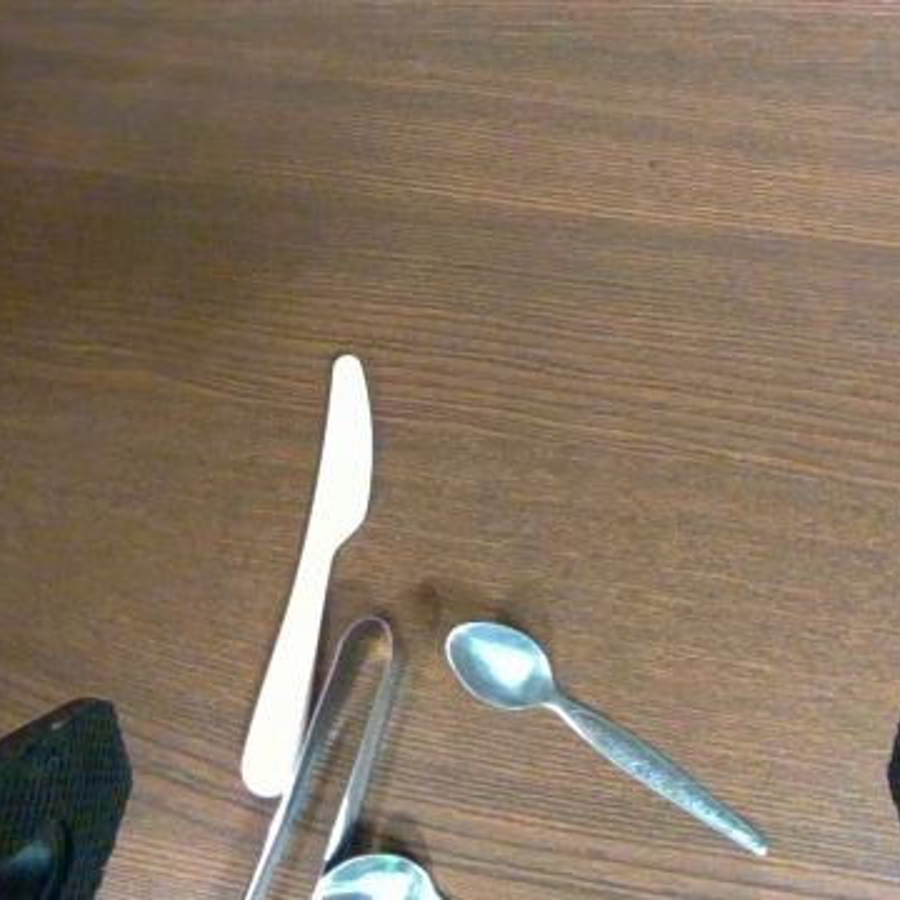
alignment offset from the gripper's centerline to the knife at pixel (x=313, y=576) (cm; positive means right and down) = (-8.2, 11.8)
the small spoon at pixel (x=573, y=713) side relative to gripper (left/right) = right
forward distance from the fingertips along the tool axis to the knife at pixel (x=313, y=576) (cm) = 20.3
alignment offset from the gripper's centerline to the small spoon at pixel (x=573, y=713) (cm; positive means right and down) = (2.2, 14.9)
